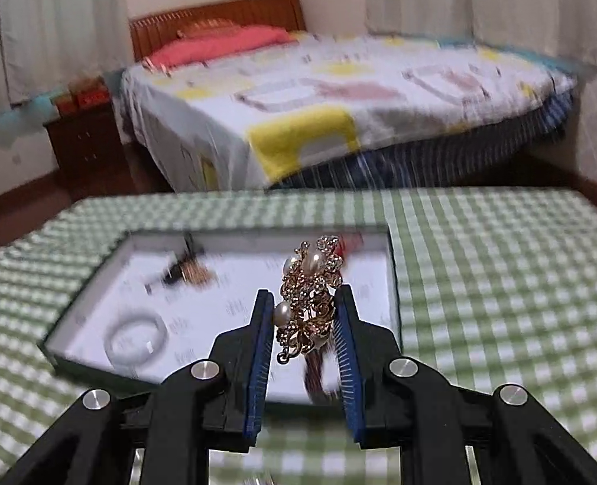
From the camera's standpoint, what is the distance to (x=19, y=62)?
1579 mm

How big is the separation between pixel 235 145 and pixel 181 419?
59.3 cm

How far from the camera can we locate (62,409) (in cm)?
25.7

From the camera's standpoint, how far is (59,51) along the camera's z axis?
1.728 m

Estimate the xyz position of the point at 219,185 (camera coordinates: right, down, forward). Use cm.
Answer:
(-17.1, -12.2, 76.6)

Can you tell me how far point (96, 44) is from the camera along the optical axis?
1.849 meters

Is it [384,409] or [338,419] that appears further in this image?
[338,419]

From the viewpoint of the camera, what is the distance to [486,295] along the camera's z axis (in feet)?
1.069

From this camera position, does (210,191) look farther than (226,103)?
Yes

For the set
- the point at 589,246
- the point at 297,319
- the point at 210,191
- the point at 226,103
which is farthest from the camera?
the point at 210,191

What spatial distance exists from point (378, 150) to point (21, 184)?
2547mm

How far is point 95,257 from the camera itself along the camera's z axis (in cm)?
46.1

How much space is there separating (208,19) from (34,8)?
1.289 m

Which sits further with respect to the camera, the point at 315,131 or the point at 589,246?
the point at 315,131

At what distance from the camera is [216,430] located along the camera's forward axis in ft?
0.223

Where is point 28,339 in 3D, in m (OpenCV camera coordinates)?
(-0.317, 0.123, 0.329)

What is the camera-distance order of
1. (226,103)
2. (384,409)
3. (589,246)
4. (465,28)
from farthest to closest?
(465,28) > (226,103) > (589,246) > (384,409)

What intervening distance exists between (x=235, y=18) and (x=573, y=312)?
2.785m

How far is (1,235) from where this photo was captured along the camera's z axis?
1.616 metres

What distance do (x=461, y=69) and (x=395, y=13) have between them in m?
1.052

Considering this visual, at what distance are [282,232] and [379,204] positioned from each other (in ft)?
0.600

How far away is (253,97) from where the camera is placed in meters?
0.797

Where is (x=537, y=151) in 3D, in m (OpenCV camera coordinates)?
(1.159, -0.416, 1.439)
